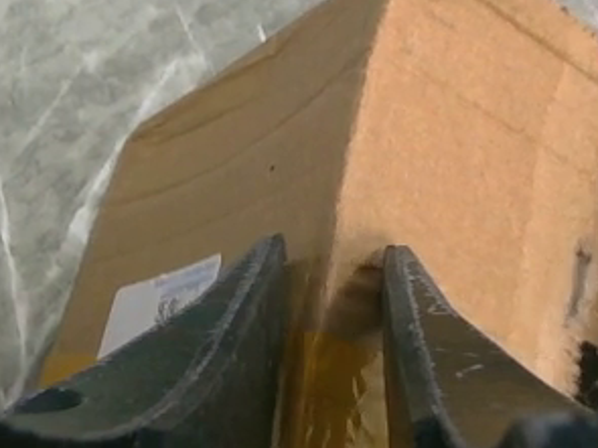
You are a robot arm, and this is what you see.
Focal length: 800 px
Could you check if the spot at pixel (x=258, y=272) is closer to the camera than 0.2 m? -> Yes.
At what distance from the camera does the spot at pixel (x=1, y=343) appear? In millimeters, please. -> I'd estimate 280 mm.
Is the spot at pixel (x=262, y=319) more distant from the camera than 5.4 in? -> No.
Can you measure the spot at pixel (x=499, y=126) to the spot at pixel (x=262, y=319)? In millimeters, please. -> About 85 mm apart.
